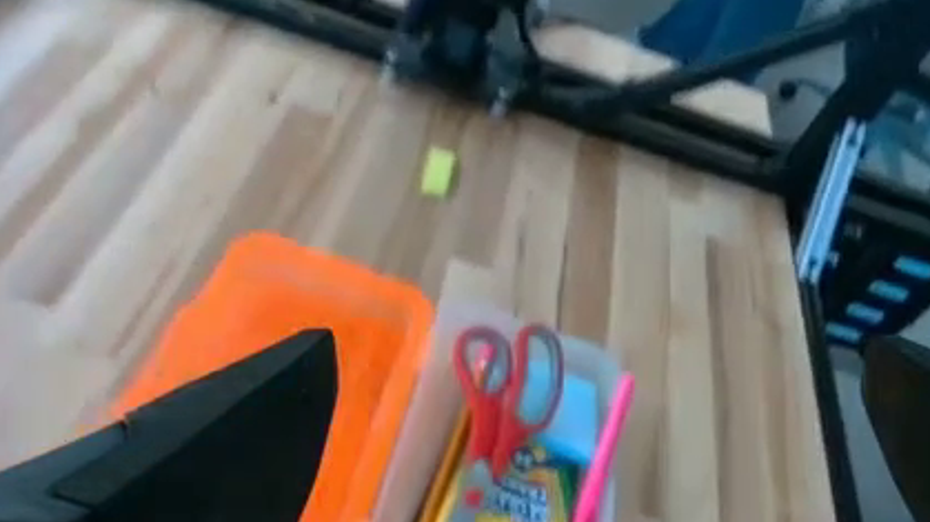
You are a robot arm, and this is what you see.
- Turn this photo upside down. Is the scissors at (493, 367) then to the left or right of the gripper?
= right
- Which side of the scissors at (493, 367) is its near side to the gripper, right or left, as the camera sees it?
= right
